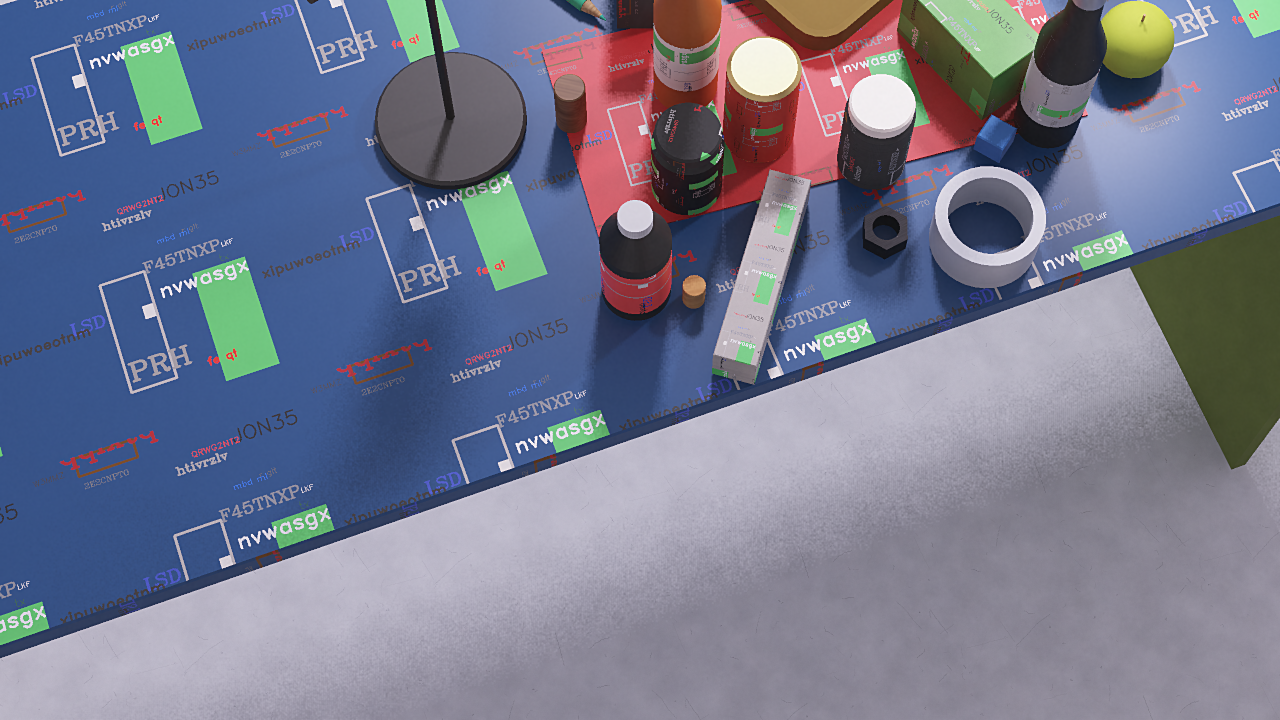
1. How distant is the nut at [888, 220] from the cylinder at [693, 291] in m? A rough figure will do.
0.2 m.
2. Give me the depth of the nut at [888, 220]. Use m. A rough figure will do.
2.0 m.
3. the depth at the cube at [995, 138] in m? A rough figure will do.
2.0 m.
